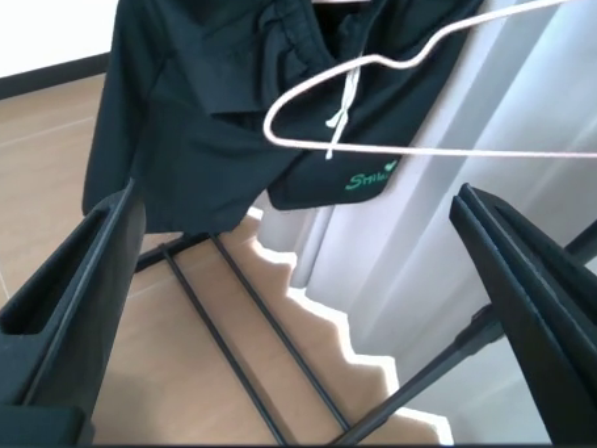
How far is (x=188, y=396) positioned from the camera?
1122mm

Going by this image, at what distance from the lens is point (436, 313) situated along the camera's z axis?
1.00 meters

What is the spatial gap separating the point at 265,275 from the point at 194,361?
1.159 feet

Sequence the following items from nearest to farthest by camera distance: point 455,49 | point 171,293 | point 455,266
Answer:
1. point 455,49
2. point 455,266
3. point 171,293

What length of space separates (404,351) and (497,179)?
648 mm

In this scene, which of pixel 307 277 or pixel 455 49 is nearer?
pixel 455 49

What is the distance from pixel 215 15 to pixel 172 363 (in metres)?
0.97

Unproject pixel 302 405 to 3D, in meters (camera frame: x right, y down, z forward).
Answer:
(0.010, 0.494, 1.160)

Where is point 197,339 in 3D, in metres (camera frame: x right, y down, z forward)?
(-0.294, 0.336, 1.218)

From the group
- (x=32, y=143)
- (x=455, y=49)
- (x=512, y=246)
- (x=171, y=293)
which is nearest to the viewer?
(x=512, y=246)

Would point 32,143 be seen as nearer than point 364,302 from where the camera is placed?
No

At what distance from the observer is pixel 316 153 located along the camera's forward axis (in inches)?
24.22

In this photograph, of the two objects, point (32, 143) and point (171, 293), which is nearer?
point (171, 293)

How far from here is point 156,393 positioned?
3.638 ft

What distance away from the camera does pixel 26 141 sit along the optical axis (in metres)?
1.54

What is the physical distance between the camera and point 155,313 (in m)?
1.24

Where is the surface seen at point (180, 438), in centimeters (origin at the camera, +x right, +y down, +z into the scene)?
(-29.8, 54.0, 104.8)

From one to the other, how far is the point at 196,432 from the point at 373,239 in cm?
66.6

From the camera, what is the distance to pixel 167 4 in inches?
18.37

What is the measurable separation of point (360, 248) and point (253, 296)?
0.42 meters

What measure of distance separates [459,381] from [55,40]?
1876 mm

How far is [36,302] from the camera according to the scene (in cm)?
9.7

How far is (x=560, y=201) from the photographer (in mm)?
620
